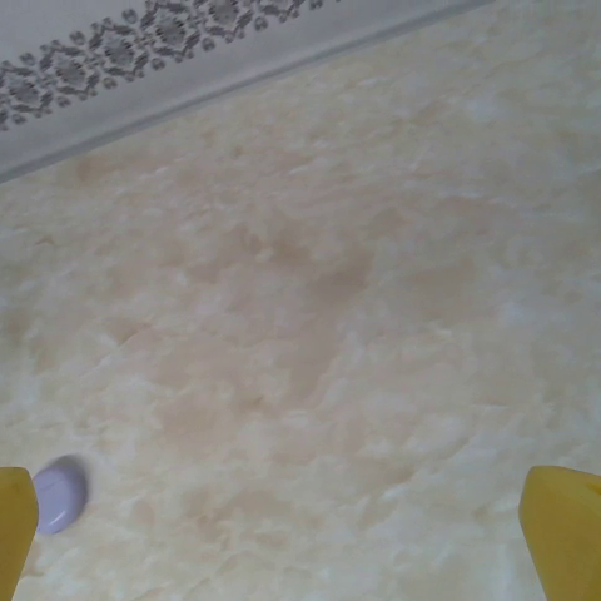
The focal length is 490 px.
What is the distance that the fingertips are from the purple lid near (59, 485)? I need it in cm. 35 centimetres
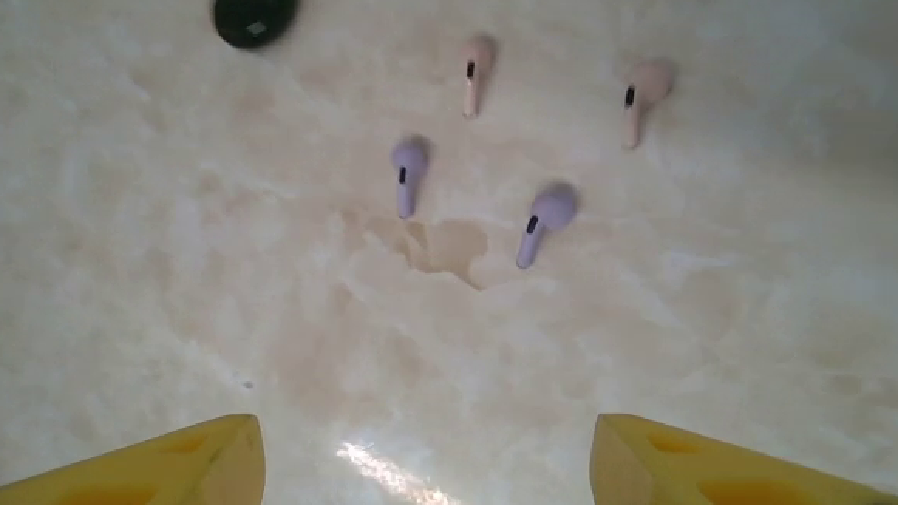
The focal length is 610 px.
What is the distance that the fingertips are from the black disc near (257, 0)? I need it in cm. 27 centimetres
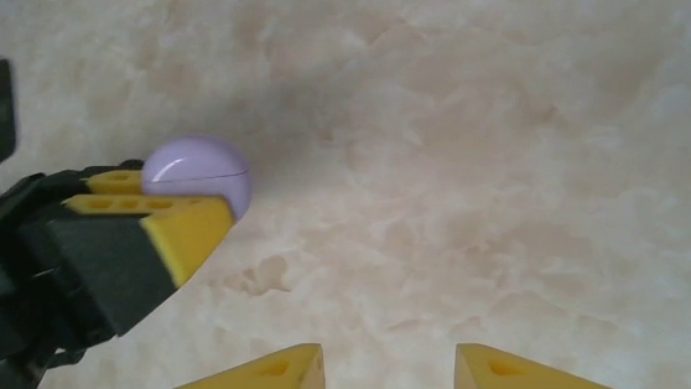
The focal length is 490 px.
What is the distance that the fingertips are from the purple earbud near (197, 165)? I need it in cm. 15 centimetres
